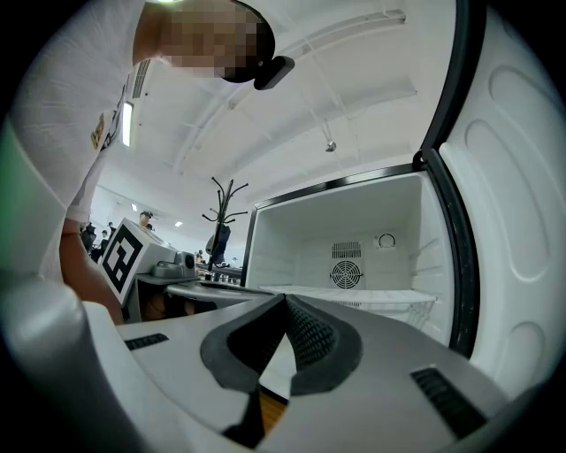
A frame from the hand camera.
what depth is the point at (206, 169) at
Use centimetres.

353.0 cm

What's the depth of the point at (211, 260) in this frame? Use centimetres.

97.7 cm

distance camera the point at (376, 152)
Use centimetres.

255.1 cm

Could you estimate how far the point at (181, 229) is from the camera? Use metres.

4.929 m

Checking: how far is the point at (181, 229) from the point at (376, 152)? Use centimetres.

720.4 cm

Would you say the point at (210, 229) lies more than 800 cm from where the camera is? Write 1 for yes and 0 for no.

0

